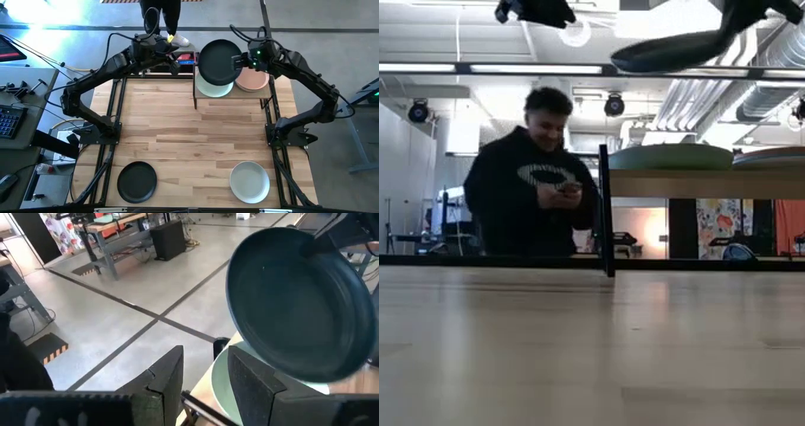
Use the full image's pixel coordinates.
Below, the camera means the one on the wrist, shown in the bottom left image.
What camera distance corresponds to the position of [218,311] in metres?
2.30

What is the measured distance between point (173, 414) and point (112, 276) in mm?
3822

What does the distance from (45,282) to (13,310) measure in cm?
149.1

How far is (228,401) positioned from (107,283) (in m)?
3.41

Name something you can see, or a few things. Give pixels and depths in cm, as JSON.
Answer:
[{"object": "teal plate", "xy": [223, 381], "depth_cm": 37.3}]

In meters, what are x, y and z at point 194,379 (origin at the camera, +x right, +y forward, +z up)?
(0.037, 1.603, -0.485)

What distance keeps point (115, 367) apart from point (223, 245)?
332.9 cm

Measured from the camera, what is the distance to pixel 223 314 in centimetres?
225.5

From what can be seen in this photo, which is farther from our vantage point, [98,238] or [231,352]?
[98,238]

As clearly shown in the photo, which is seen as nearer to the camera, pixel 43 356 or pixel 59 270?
pixel 43 356

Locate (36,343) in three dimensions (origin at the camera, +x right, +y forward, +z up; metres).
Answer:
(-1.827, 2.243, -0.266)

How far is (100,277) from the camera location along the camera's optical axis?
3.56 metres

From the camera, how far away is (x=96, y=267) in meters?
3.79

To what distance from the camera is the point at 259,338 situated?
22.7 centimetres

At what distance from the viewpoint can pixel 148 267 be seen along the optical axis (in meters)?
3.61

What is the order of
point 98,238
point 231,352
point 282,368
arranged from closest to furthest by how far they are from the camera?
point 231,352 < point 282,368 < point 98,238

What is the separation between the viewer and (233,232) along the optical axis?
4.68 meters

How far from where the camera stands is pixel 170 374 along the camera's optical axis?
7.0 centimetres
